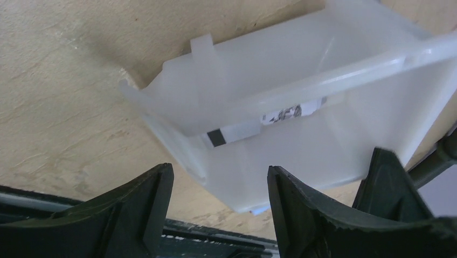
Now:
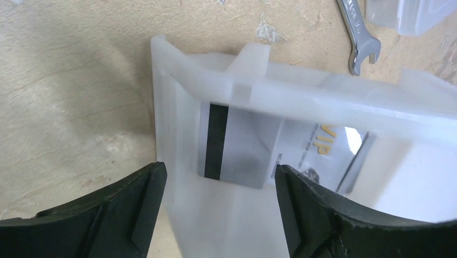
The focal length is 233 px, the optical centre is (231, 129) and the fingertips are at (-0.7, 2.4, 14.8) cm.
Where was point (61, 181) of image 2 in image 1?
[90, 137]
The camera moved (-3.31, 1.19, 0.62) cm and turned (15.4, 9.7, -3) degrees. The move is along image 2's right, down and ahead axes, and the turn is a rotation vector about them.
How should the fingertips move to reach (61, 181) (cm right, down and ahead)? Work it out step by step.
Same point in image 1: (90, 137)
Lens distortion: small
Without the rotation = (90, 137) rotated by (-15.4, -9.7, 3) degrees = (18, 197)
Parallax in x = 18 - 61 = -43 px
Pixels from centre = 18 - 231 = -213 px
Depth = (focal length * move right - pixels from centre * move ahead) / parallax = (233 * (-3.31) - (-213) * 0.62) / (-43) = (-771.23 - (-132.06)) / (-43) = -639.17 / (-43) = 14.9 cm
Right of the camera = (x - centre x) * depth / focal length = (61 - 231) * 14.9 / 233 = -10.9 cm
Down from the camera = (y - centre y) * depth / focal length = (181 - 129) * 14.9 / 233 = 3.3 cm
Offset = (right, down, depth) - fingertips = (-10.9, 3.3, 14.9) - (-0.7, 2.4, 14.8) = (-10.2, 0.9, 0.1) cm
Would closing now pinch that exact spot? no
